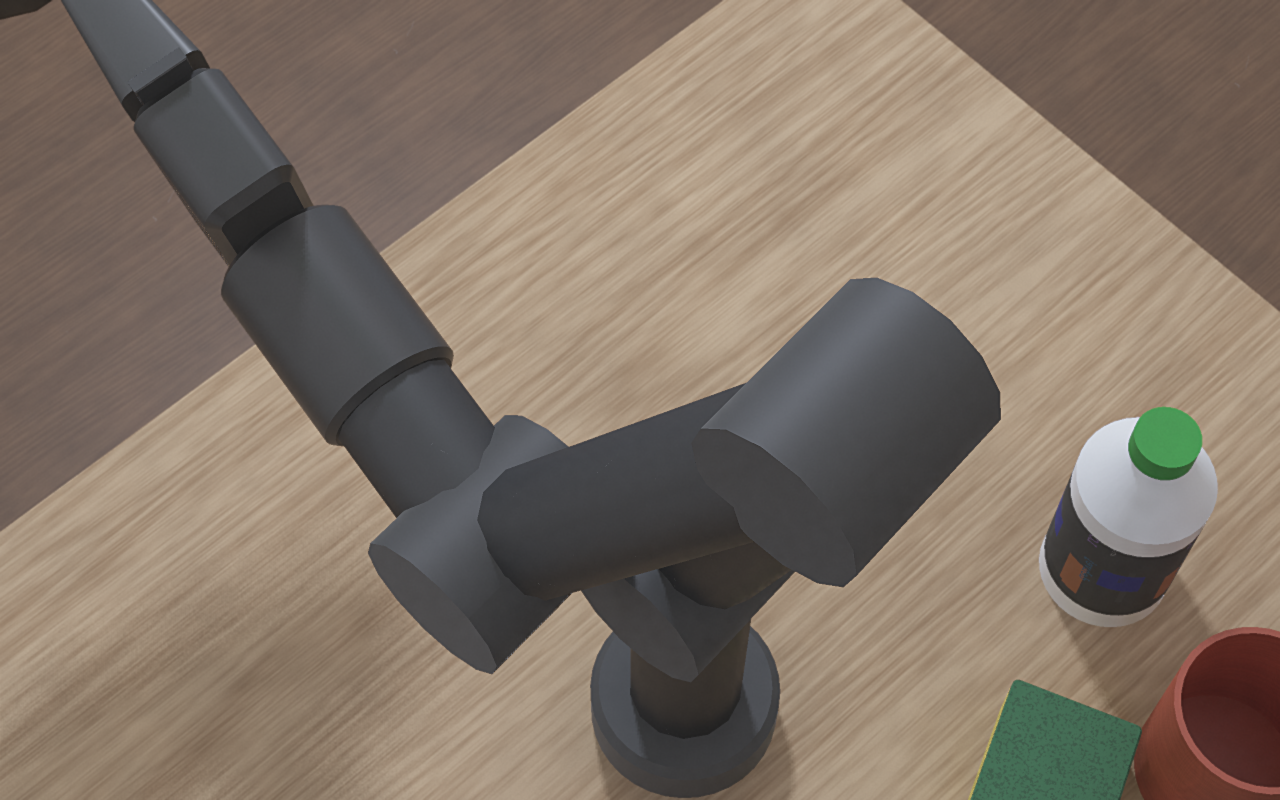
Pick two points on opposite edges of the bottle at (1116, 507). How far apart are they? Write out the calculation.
Actual size ≈ 6.2 cm
Edge pixels: (1069, 480), (1190, 549)
Size in pixels = √((1190 − 1069)² + (549 − 480)²) = 139 px
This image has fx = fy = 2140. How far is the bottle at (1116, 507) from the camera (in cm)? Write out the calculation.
Depth = focal length × actual size ÷ size in pixels = 2140 × 6.2 ÷ 139 = 95.5 cm
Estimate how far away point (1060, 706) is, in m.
0.986
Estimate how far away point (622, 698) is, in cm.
99.1
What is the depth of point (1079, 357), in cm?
111.8
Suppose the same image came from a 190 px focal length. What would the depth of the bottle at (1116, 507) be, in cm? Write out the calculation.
Depth = focal length × actual size ÷ size in pixels = 190 × 6.2 ÷ 139 = 8.5 cm
